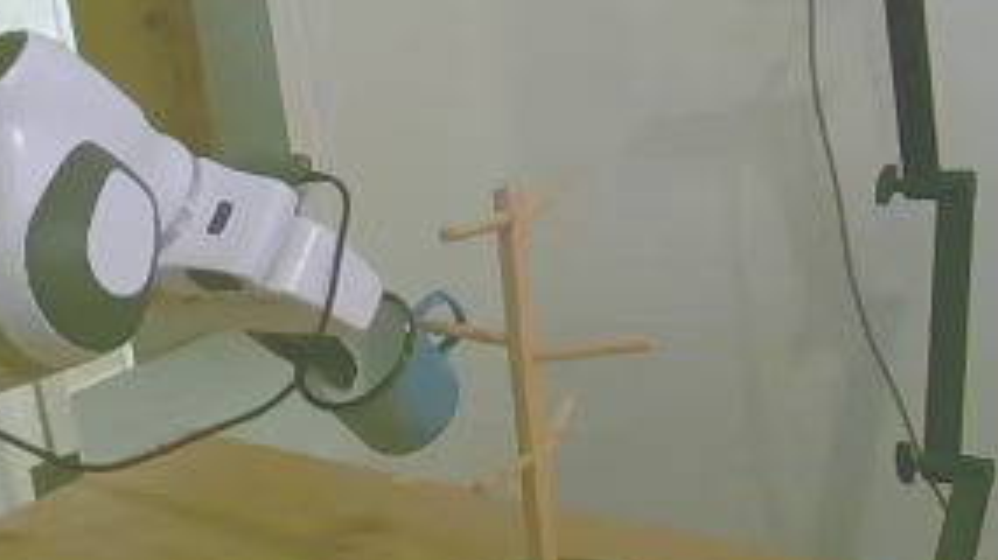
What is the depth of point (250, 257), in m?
0.76
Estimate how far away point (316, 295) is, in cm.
77.9
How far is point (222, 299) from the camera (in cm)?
84.2
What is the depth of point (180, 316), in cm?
89.9
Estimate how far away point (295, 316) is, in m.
0.82
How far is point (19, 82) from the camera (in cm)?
69.1
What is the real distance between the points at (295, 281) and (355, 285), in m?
0.04
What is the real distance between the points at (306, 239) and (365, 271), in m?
0.04
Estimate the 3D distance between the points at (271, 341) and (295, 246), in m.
0.14
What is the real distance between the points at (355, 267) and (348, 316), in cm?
2.9
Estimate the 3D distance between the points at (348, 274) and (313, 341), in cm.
10.9
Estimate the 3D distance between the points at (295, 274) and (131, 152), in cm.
11.4
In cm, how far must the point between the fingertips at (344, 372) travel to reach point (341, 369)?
1.8
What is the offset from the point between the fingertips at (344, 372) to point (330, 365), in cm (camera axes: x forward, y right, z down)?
-3.0, -0.8, -0.7
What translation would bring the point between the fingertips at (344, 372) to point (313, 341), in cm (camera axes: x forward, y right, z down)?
-5.1, -1.9, -2.4
